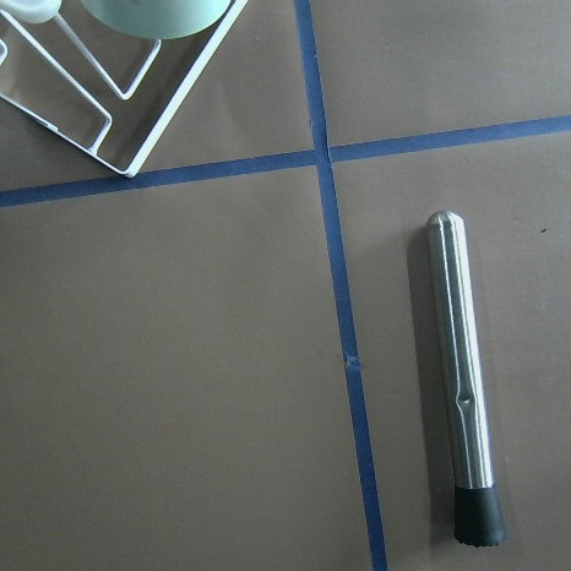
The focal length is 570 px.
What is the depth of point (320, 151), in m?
0.36
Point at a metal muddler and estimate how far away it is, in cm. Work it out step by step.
Location: (480, 527)
Opposite edges: (451, 212), (481, 545)
Apparent size = √((481 - 451)² + (545 - 212)²) = 334 px
Real size ≈ 20.7 cm
Distance from the camera = focal length × real size / apparent size = 570 × 20.7 / 334 = 35.3 cm
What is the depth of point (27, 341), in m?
0.36
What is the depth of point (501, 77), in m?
0.37
